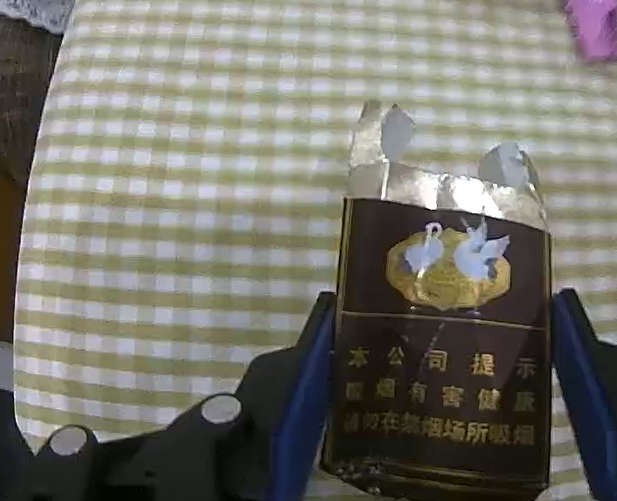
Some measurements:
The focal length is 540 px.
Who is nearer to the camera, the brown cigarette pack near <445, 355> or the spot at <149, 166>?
brown cigarette pack near <445, 355>
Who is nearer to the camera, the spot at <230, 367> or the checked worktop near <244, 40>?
spot at <230, 367>
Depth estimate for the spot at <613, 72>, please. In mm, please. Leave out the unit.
183
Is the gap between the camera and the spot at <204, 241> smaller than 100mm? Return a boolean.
False
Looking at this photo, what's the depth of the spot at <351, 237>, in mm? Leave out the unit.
116
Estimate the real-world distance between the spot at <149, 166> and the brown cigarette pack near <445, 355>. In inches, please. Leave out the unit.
4.5
